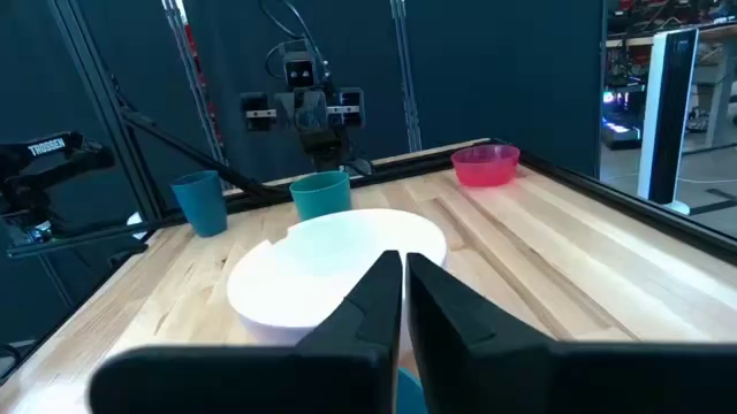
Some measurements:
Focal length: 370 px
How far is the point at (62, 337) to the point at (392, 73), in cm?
146.4 centimetres.
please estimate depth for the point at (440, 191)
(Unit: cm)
67.6 centimetres.
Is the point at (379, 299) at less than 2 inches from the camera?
No.
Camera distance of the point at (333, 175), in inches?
21.0 inches.
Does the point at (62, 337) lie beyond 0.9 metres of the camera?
No.
